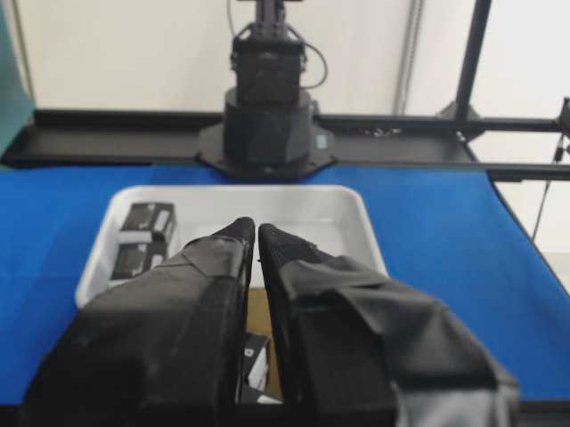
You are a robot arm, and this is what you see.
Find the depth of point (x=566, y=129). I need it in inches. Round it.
about 36 in
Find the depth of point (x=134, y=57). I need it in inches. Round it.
about 52 in
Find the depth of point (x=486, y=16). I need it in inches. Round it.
about 34 in
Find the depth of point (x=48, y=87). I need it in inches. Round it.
about 53 in
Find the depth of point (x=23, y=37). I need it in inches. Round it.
about 50 in
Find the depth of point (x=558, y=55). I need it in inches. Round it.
about 54 in
